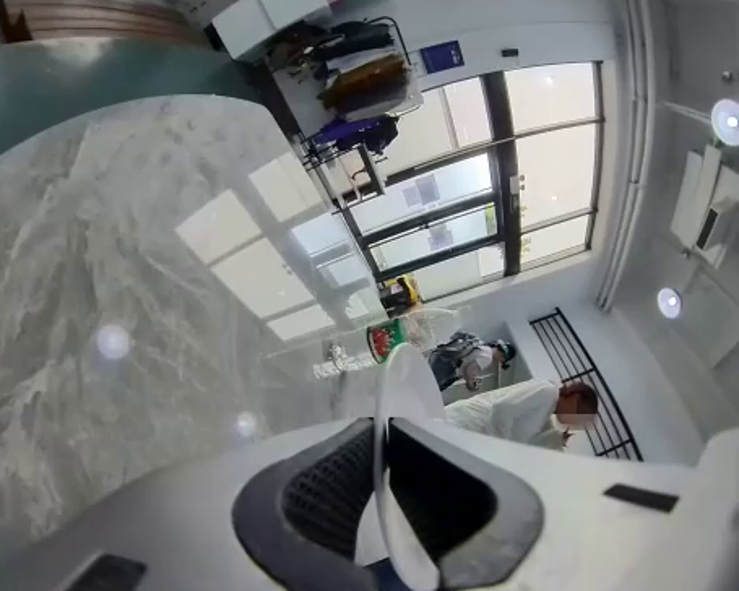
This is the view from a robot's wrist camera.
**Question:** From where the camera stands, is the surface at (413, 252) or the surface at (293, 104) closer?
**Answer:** the surface at (293, 104)

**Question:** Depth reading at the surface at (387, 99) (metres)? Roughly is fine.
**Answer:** roughly 2.1 metres

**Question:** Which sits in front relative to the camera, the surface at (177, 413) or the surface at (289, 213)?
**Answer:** the surface at (177, 413)

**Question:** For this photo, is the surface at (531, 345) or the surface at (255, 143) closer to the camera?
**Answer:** the surface at (255, 143)

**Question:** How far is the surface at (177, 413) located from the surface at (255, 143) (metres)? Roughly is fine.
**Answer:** roughly 0.4 metres

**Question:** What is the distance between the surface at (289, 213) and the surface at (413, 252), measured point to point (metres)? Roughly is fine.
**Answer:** roughly 3.8 metres

